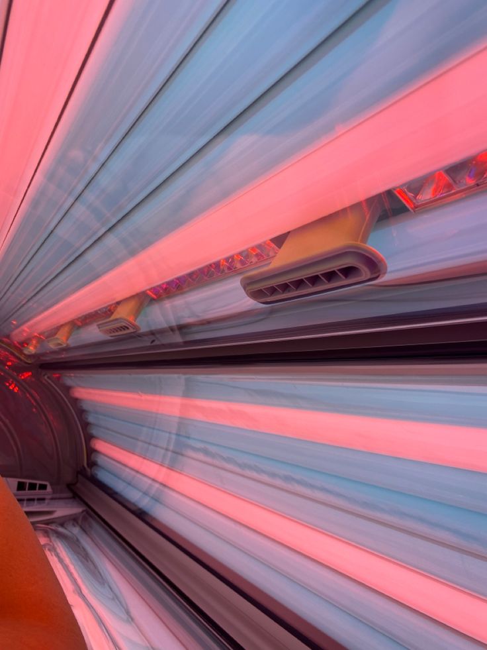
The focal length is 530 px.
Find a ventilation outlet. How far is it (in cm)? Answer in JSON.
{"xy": [321, 257], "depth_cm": 45.1}
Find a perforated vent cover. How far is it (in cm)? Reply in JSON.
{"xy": [315, 275], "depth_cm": 47.6}
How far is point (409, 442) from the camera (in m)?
0.554
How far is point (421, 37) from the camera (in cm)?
35.1
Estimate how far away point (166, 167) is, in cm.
52.7
